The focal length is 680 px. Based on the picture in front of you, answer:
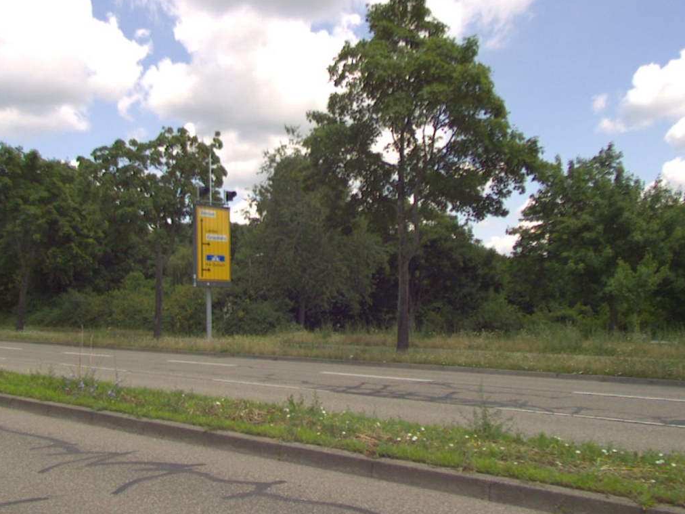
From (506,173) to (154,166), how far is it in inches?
573

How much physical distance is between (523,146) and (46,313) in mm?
36454

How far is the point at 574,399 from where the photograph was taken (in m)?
12.5

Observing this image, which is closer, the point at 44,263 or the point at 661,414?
the point at 661,414

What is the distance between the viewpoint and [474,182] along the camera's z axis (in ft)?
63.8

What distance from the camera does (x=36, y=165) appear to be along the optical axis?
34.6 meters

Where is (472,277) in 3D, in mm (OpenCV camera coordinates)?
(8616, 1385, 46706)

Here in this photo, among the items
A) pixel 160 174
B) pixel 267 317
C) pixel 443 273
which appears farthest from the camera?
pixel 443 273

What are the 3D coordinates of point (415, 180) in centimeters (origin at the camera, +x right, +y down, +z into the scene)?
(239, -250, 2338)

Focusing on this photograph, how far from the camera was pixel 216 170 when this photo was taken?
30.1 metres

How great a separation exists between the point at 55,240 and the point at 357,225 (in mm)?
22573

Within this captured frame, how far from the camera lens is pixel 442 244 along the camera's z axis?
4140cm

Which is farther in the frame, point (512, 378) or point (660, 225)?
point (660, 225)

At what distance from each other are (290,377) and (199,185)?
15.0m

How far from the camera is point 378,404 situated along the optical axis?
35.4 feet

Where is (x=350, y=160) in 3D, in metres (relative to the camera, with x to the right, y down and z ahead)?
(0.24, -3.33, 24.49)

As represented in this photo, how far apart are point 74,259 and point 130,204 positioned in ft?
33.7

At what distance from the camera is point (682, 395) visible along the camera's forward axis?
1371cm

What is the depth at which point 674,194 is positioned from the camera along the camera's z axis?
36222 mm

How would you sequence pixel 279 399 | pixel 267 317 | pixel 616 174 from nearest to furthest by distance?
pixel 279 399 < pixel 267 317 < pixel 616 174

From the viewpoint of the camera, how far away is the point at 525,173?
68.8 ft

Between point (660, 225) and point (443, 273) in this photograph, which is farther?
point (443, 273)

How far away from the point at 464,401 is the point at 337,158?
11092 millimetres
